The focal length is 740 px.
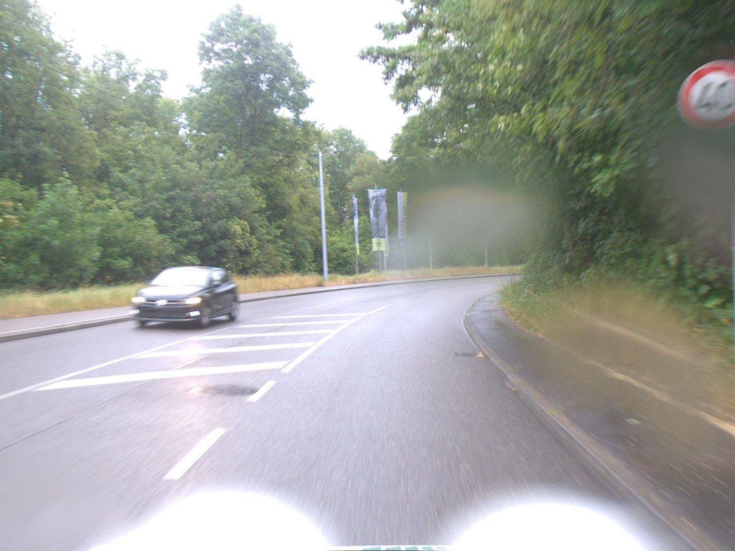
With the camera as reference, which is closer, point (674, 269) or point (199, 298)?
point (674, 269)

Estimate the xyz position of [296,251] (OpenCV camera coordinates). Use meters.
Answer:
(-5.42, -1.72, 56.93)

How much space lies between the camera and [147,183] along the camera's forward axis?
4235cm

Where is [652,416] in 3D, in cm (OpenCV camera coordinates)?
(273, 128, 706)

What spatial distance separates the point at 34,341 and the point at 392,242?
6138 cm

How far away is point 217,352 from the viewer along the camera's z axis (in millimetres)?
13003

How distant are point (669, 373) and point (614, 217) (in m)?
5.65

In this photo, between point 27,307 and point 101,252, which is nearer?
point 27,307

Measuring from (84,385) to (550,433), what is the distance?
19.0 feet

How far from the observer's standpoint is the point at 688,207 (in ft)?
36.0

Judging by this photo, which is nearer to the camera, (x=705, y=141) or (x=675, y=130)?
(x=705, y=141)

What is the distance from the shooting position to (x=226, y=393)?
895cm

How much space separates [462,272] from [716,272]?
222ft

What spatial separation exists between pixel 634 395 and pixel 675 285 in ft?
15.4

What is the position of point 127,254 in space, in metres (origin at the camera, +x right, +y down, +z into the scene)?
(-11.06, -0.93, 34.47)

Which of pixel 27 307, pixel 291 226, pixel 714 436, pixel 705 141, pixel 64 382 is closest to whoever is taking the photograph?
pixel 714 436

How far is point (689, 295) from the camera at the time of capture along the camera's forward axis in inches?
422

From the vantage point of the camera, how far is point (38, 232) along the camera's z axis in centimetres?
2917

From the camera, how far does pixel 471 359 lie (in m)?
12.7

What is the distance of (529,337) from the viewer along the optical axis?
15.1 m

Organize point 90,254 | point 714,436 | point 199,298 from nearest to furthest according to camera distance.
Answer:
point 714,436 < point 199,298 < point 90,254

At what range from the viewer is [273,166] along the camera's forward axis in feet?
177

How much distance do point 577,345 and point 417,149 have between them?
12.7 meters
